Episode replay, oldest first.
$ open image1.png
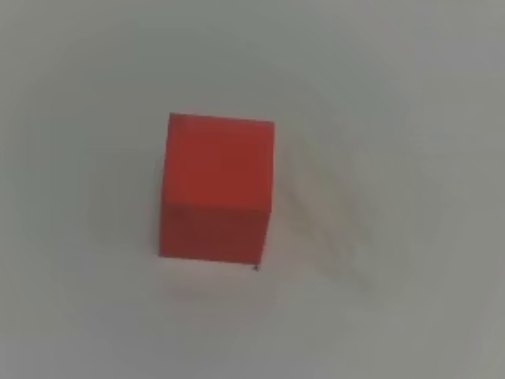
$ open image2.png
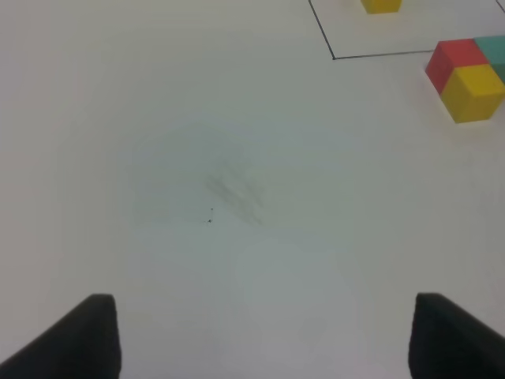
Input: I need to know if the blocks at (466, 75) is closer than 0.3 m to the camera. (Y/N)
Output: N
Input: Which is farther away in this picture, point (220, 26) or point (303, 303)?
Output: point (220, 26)
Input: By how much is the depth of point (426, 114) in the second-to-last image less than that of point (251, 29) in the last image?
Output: 0.091 m
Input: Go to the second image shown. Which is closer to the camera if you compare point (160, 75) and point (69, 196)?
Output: point (69, 196)
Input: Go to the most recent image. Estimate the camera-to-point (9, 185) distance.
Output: 0.399 m
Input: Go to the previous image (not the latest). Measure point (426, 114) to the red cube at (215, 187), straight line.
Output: 0.131 m
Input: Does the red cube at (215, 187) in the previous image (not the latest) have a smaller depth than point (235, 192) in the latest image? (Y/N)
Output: Y
